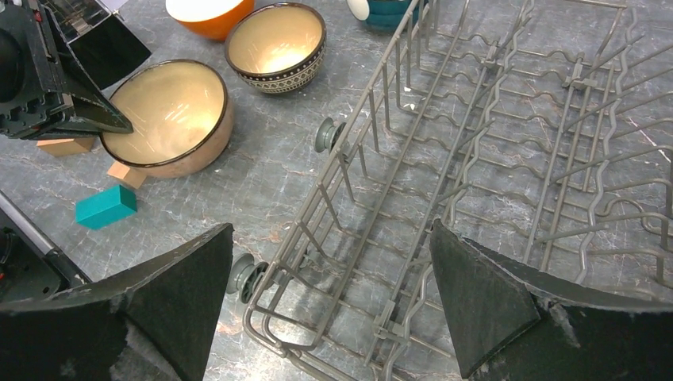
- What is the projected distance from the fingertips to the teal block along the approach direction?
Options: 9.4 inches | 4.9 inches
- 4.9 inches
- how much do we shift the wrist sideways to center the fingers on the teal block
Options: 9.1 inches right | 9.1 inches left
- 9.1 inches left
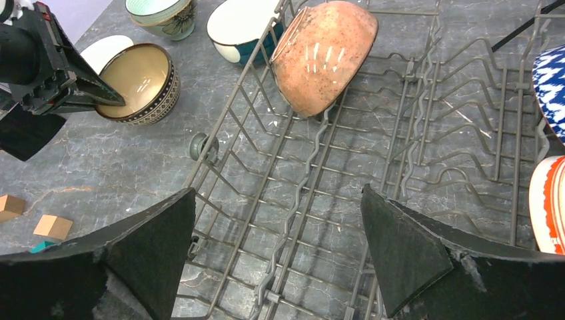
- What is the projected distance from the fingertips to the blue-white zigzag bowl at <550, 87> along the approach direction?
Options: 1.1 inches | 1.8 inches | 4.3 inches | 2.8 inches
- 4.3 inches
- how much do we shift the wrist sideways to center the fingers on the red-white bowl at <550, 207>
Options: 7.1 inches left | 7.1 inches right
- 7.1 inches right
